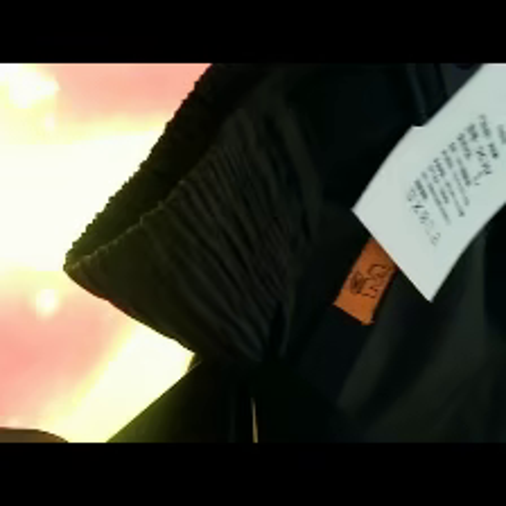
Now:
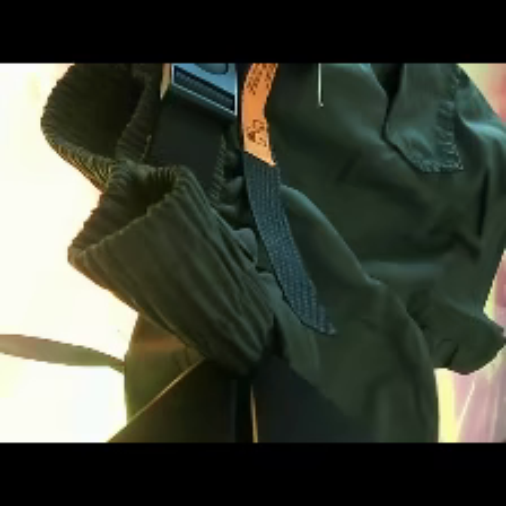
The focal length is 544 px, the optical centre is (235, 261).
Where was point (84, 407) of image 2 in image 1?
out of view
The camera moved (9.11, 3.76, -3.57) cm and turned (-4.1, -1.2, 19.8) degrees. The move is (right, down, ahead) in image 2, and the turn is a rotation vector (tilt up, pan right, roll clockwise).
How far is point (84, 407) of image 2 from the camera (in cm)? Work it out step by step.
Same point in image 1: out of view, so can't triangulate
Depth ~ 27.1 cm
